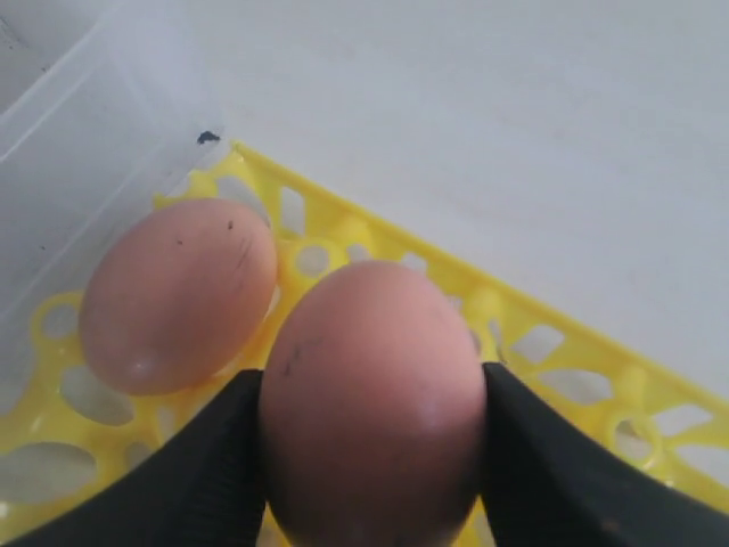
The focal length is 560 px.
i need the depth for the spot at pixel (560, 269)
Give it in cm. I'd say 21 cm.
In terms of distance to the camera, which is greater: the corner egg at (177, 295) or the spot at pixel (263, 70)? The spot at pixel (263, 70) is more distant.
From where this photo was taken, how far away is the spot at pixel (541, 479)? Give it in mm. Estimated at 79 mm.
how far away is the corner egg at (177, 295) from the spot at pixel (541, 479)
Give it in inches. 4 in
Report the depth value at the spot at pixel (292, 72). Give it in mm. Depth: 240 mm.
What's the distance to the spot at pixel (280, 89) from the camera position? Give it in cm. Maybe 24 cm.
